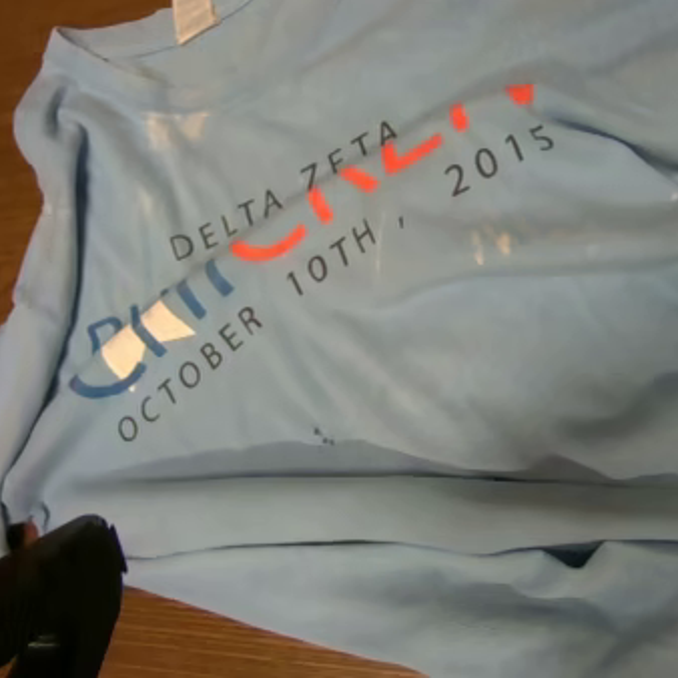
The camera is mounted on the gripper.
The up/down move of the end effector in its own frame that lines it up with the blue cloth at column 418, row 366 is 93 millimetres down.
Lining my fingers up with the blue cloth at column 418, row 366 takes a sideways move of 4 millimetres to the left.
